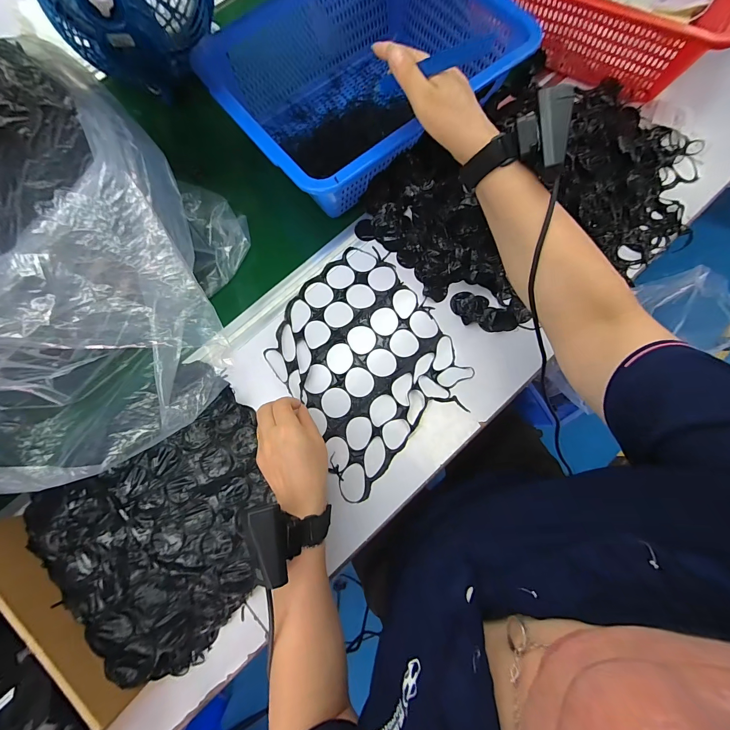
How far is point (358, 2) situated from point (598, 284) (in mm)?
582

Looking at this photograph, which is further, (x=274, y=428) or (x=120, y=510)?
(x=120, y=510)

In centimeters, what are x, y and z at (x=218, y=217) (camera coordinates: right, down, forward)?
(-21.4, -21.5, 49.6)

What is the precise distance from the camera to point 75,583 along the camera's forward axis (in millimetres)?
387

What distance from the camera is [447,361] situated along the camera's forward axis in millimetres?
462

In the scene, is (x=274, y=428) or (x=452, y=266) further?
(x=452, y=266)

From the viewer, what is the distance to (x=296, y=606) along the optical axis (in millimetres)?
321

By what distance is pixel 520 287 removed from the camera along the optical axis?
1.169 ft

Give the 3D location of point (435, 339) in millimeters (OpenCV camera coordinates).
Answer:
(98, -35, 469)

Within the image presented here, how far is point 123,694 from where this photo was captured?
0.341m

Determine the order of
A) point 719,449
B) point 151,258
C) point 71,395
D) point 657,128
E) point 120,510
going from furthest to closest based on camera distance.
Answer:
point 657,128, point 120,510, point 71,395, point 151,258, point 719,449

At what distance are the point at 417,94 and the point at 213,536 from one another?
0.526 m

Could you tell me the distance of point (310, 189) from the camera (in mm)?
411

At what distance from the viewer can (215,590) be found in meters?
0.388

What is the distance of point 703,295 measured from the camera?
30.90 inches

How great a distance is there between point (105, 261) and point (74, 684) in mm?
398

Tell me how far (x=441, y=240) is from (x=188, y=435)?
425 millimetres

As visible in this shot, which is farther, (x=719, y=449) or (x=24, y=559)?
(x=24, y=559)

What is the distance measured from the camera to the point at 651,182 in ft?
1.599

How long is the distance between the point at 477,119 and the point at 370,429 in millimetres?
353

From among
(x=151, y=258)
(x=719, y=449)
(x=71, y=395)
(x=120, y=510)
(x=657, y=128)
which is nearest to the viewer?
(x=719, y=449)

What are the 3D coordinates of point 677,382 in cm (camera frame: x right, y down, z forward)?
(22.5, 1.2, 24.5)

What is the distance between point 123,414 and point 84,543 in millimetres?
175
